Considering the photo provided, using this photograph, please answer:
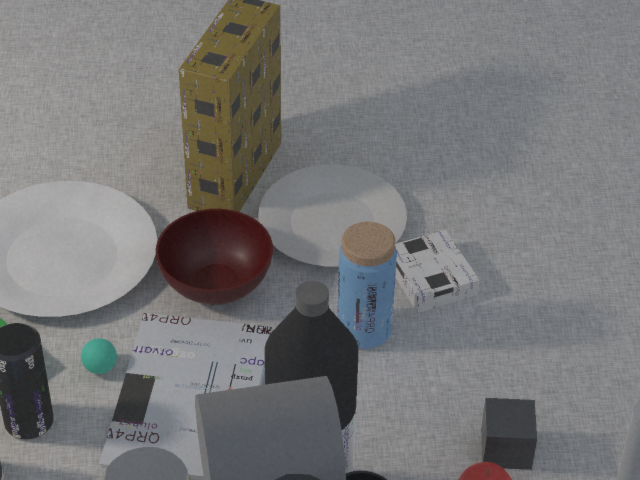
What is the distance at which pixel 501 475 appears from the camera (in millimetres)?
1590

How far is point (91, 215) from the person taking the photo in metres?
1.920

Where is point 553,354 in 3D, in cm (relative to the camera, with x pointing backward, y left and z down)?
(-177.7, -26.4, 12.9)

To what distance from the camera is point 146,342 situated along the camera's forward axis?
1.769m

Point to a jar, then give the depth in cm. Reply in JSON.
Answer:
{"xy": [367, 282], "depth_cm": 169.7}

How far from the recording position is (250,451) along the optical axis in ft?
3.518

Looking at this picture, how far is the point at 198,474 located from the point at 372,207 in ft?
1.494

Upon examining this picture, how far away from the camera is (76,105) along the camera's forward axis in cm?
208.0

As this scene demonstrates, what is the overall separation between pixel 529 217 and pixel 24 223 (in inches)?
24.30

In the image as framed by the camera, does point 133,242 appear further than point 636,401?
Yes

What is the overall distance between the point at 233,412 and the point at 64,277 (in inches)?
31.70

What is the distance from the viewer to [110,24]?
220.7 centimetres

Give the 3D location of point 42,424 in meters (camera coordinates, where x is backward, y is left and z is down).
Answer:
(-1.671, 0.295, 0.196)

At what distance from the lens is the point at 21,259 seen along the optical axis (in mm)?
1869

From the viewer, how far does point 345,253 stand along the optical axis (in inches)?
66.53

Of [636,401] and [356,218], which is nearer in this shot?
[636,401]

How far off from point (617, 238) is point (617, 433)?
0.304 m

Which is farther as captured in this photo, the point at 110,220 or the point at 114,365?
the point at 110,220

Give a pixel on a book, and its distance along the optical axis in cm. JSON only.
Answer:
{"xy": [174, 379], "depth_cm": 173.0}
